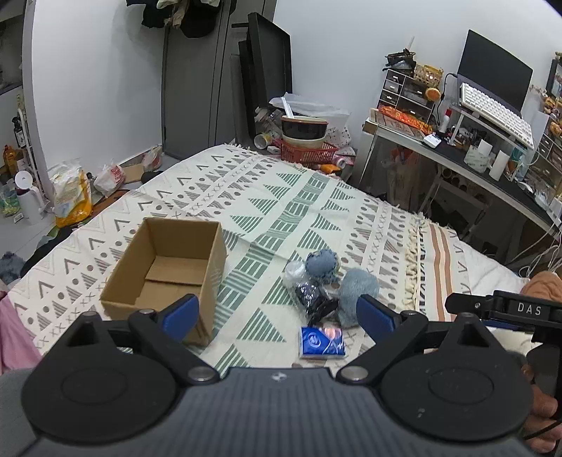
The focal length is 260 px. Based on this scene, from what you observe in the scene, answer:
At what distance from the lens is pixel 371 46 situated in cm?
86.6

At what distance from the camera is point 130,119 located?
134.5 centimetres

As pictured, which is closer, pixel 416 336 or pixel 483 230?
pixel 416 336

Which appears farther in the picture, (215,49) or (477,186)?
(215,49)

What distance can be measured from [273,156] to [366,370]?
3.056ft

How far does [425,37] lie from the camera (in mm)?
724

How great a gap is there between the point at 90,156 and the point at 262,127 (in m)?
1.04

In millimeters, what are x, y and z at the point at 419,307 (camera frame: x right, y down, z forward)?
(286, 148, 461)

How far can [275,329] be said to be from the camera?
1.331 feet

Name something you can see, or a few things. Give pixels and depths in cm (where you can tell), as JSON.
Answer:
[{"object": "clear bag", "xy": [309, 295]}, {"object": "smaller blue knitted ball", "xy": [321, 262], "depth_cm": 46.1}, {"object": "cluttered desk", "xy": [456, 156], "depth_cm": 66.9}, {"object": "patterned bedspread", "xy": [281, 196], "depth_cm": 70.1}, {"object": "blue tissue pack", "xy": [321, 343], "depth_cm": 37.5}, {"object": "fluffy grey-blue plush", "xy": [358, 291]}]

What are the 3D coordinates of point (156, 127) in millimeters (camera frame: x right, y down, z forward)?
(-857, -758, 1594)

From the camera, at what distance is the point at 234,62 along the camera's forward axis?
0.83 m

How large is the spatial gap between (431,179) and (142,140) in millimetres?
1731

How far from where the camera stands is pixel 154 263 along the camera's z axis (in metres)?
0.48

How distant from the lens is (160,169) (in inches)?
61.32

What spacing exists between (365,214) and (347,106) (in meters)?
0.67

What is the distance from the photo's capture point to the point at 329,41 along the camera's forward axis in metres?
0.93

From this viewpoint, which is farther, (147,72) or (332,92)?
(147,72)
